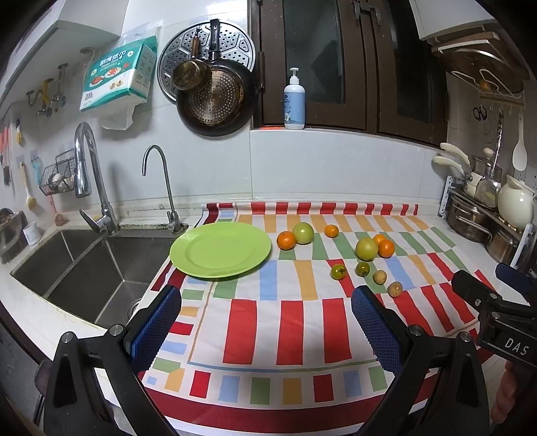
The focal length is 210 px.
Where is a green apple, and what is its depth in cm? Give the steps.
Location: (302, 230)
Edge pixels: (299, 222), (308, 243)
Apparent size = √((308 − 299)² + (243 − 222)²) = 23 px
Actual size ≈ 5.1 cm
Distance from the camera = focal length × actual size ÷ apparent size = 210 × 5.1 ÷ 23 = 46.6 cm
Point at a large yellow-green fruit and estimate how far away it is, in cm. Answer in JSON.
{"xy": [366, 250], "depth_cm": 38.9}
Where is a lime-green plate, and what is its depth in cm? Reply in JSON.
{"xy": [217, 250], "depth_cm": 44.4}
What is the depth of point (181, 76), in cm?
36.3
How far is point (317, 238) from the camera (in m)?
0.49
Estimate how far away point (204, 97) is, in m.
0.44
